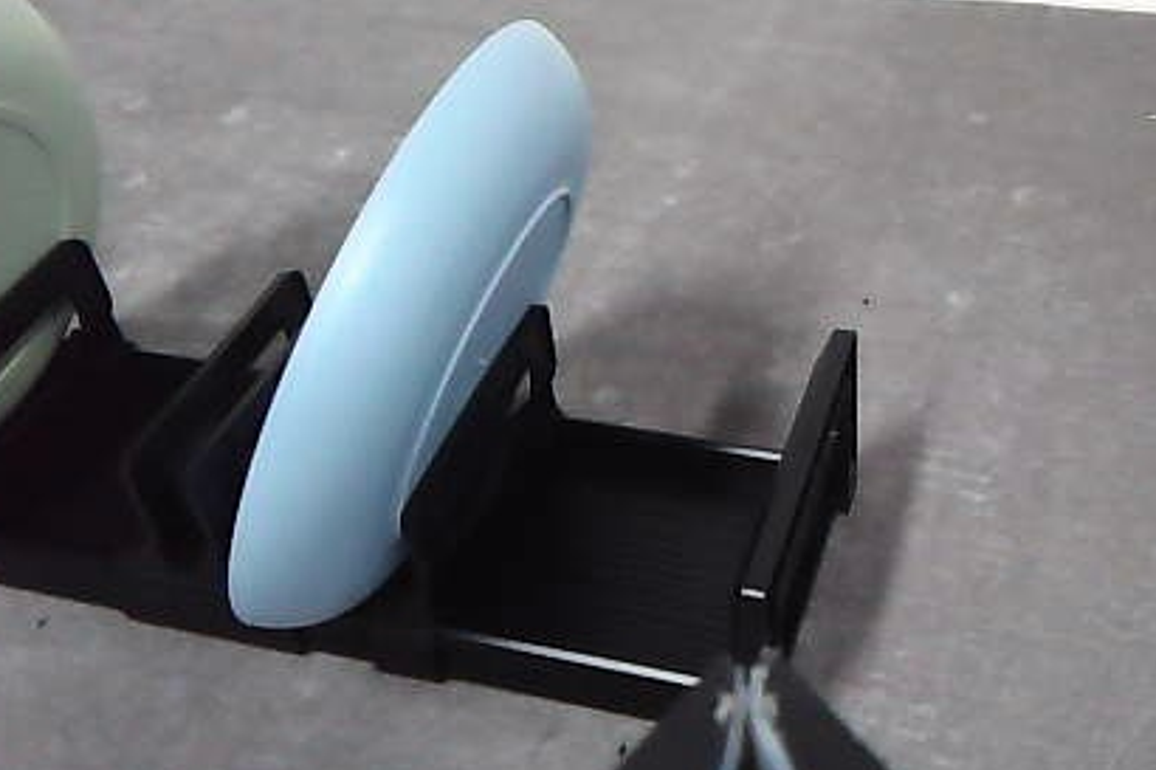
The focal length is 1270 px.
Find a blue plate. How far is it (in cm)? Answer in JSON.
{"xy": [455, 243], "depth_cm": 31.0}
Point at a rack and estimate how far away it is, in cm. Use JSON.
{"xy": [593, 562], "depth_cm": 45.0}
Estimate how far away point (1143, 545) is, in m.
0.449
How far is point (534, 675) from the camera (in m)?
0.413
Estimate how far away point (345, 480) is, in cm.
32.2
